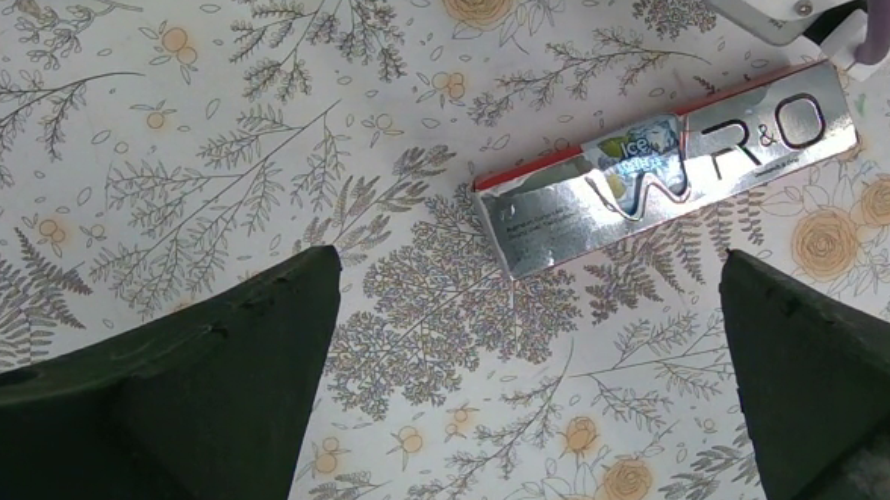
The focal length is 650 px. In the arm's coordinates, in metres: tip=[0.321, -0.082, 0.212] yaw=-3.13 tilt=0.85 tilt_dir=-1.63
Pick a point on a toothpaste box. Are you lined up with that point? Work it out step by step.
Toothpaste box: at (565, 205)
Spot straight below the gripper: (503, 211)
Gap right in the picture ≈ 0.029 m
Gap up in the picture ≈ 0.003 m
Picture right, in the arm's axes = (cos(yaw), sin(yaw)) = (cos(-3.13), sin(-3.13)) = (-1.000, -0.012)
Picture up, in the arm's axes = (-sin(yaw), cos(yaw)) = (0.012, -1.000)
Move = gap right · picture right + gap up · picture up = 0.029 · (-1.000, -0.012) + 0.003 · (0.012, -1.000) = (-0.029, -0.003) m
Goal = tip + move = (0.321, -0.082) + (-0.029, -0.003) = (0.292, -0.085) m
Distance to move = √((-0.029)² + (-0.003)²) = 0.029 m
Lined up (within 0.02 m)? 0.029 ≥ 0.02, so no
